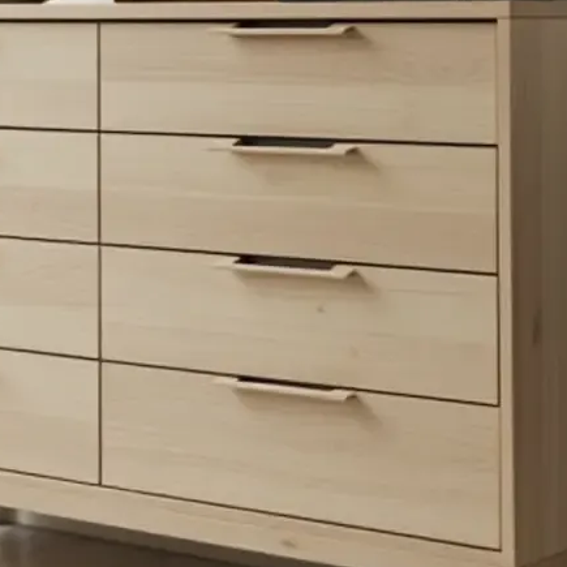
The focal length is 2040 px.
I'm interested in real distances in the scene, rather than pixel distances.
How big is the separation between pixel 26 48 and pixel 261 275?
1.60ft

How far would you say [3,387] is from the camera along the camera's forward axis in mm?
2841

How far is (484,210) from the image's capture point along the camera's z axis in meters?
2.38

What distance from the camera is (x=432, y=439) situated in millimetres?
2460

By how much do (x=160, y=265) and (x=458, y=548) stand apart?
54 cm

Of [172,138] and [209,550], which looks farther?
[209,550]

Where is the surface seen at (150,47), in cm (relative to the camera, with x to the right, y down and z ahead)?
(-17, -31, 264)

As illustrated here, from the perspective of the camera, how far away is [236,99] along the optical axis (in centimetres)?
257

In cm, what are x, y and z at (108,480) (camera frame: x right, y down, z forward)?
(-24, 26, 274)

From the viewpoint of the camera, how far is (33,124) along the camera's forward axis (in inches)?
109

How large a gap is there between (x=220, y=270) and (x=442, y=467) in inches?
15.2

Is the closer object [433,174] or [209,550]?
[433,174]

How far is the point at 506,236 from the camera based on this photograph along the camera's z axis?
2.37 metres

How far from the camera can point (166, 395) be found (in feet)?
8.77

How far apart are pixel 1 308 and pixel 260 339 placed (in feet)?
1.45

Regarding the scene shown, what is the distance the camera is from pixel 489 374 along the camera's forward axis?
94.6 inches

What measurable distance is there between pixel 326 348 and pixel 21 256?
0.51m

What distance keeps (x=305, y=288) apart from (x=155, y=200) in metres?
0.26

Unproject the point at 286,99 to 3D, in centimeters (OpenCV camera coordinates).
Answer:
(0, -23, 253)

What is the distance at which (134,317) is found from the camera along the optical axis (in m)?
2.69
